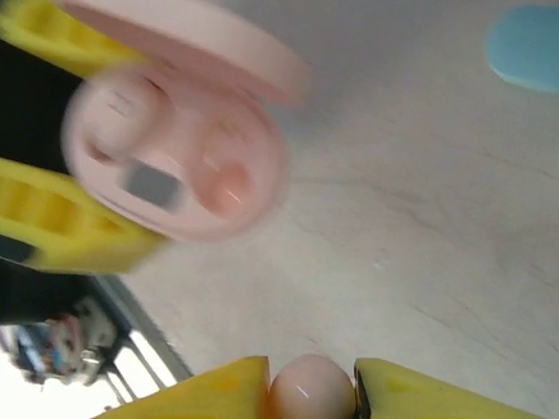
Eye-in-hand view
Of the surface at (349,7) and the pink case at pixel (177,160), the one in front from the camera's view is the pink case at pixel (177,160).
The camera is separated from the surface at (355,182) by thirty-three centimetres.
The surface at (100,299) lies at roughly forty-seven centimetres from the camera.
Checking the surface at (345,155) against the surface at (100,214), the farther from the camera turns out to be the surface at (345,155).
The camera is separated from the surface at (182,188) by twelve centimetres.
From where the picture was taken, the surface at (260,153) is about twelve centimetres away.
